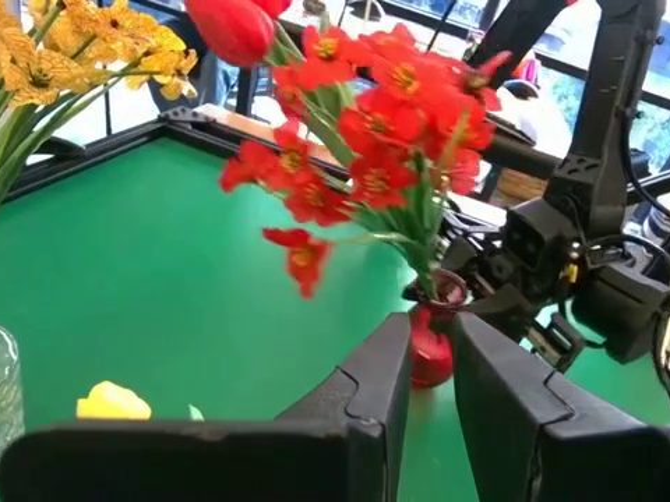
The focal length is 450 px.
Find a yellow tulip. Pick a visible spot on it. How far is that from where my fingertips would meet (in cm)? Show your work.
Where the fingertips would meet: pixel (431, 334), depth ~ 11.0 cm
Yellow tulip: pixel (110, 402), depth ~ 28.7 cm
Forward = object depth - fingertip depth = 28.7 - 11.0 = 17.7 cm
Right of the fingertips ~ -18.8 cm
Down from the fingertips ~ 7.5 cm
Total distance = sqrt(forward**2 + right**2 + down**2) = sqrt(17.7**2 + (-18.8)**2 + 7.5**2) = 26.9 cm
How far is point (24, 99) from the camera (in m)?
0.178
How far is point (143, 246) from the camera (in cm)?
45.9
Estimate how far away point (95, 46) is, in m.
0.201
